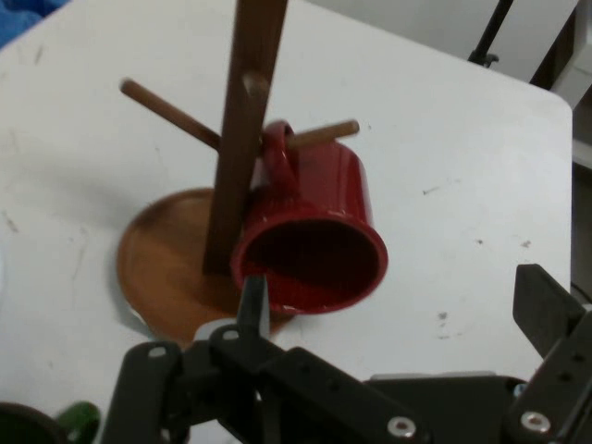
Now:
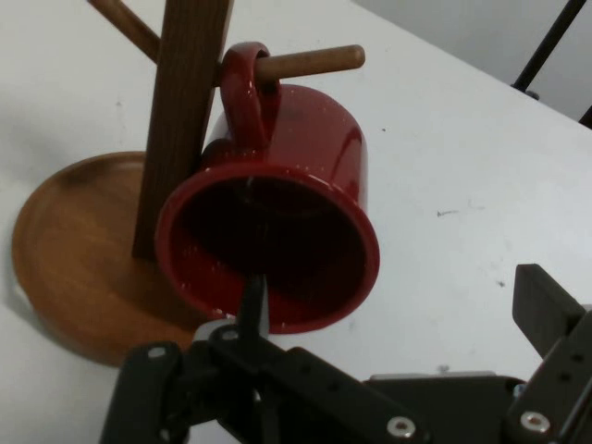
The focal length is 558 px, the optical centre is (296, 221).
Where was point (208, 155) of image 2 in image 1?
[256, 201]
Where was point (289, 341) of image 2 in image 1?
[326, 317]
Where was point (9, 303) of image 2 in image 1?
[125, 322]
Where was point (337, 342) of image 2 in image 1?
[362, 314]
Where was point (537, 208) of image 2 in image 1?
[504, 174]
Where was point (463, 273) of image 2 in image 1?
[449, 240]
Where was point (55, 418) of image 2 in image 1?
hidden
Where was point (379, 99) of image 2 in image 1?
[362, 99]
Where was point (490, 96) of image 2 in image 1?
[456, 76]
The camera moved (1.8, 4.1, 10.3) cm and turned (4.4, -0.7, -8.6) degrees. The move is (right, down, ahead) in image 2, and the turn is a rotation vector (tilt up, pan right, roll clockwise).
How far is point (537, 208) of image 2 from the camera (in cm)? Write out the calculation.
Same point in image 1: (504, 174)
Lens distortion: small
With the camera's turn undone = (504, 174) rotated by (-4.4, 0.7, 8.6) degrees = (513, 249)
Parallax in y = 249 − 208 = 41 px
Pixels from centre = 249 − 221 = 28 px
Depth = (focal length × move down − pixels from centre × move ahead) ÷ parallax = (558 × 4.1 − 28 × 10.3) ÷ 41 = (2287.8 − 288.4) ÷ 41 = 1999.4 ÷ 41 = 48.8 cm
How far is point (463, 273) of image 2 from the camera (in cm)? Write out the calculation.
Same point in image 1: (449, 240)
Lens distortion: small
With the camera's turn undone = (449, 240) rotated by (-4.4, 0.7, 8.6) degrees = (450, 307)
Parallax in y = 307 − 273 = 34 px
Pixels from centre = 307 − 221 = 86 px
Depth = (focal length × move down − pixels from centre × move ahead) ÷ parallax = (558 × 4.1 − 86 × 10.3) ÷ 34 = (2287.8 − 885.8) ÷ 34 = 1402 ÷ 34 = 41.2 cm
